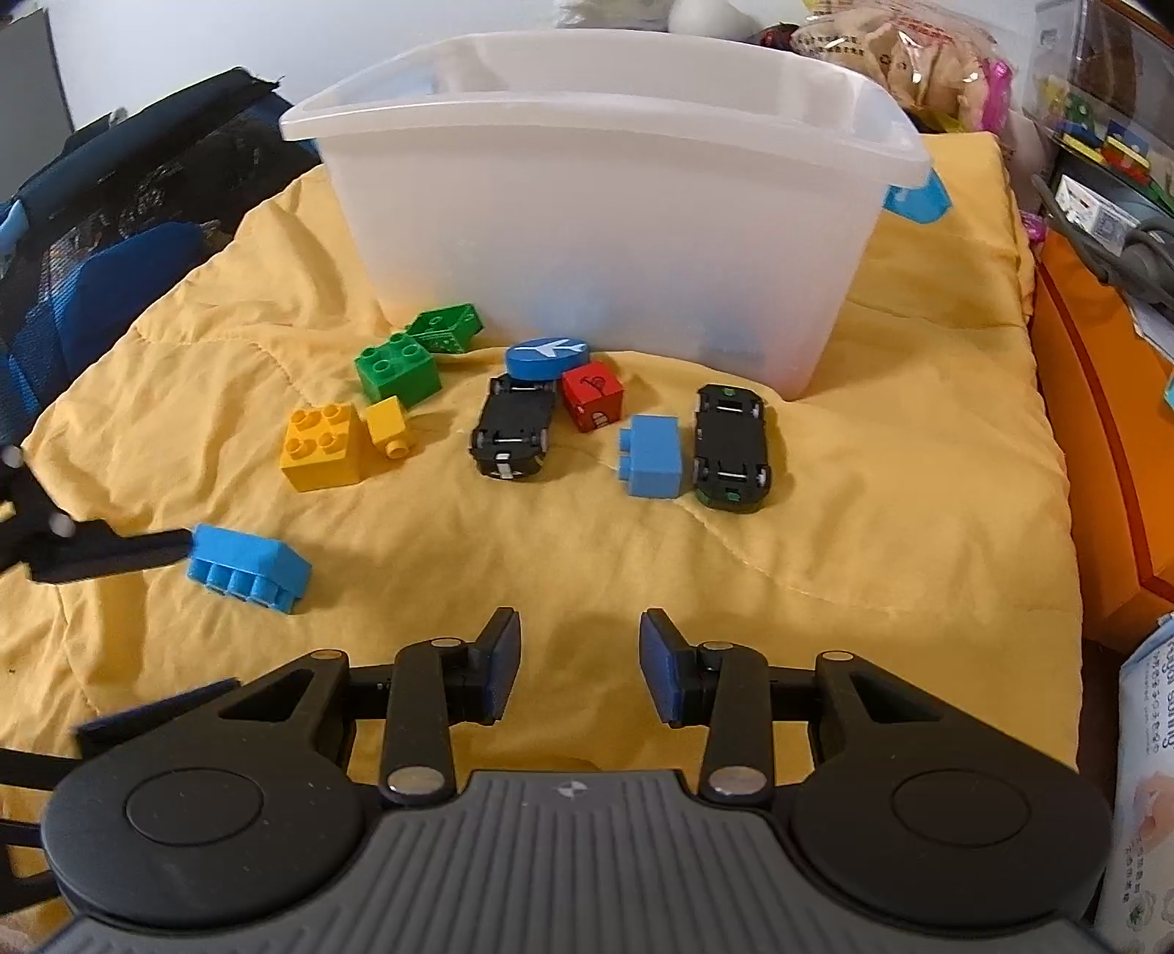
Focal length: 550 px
**Determine whether the light blue brick at (x=652, y=456) is narrower than 0.5 inches. Answer yes or no.**
no

**Width across the red cube at (x=593, y=396), please. Give it in inches.**
It's about 1.0 inches across.

**How far is the blue disc at (x=547, y=358) from where the picture was taken? Give it in inches.**
It's 9.0 inches away.

**camera to the translucent plastic bin at (x=602, y=243) distance pls
Give it in inches.**
That's 8.1 inches.

